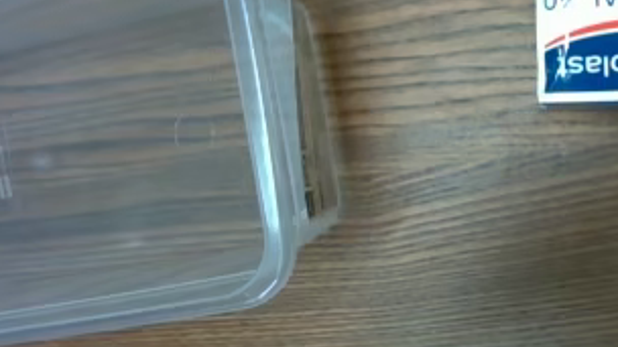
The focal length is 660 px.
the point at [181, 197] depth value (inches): 13
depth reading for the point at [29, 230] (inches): 14
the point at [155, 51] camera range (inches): 13
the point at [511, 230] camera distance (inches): 11
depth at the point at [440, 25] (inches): 11
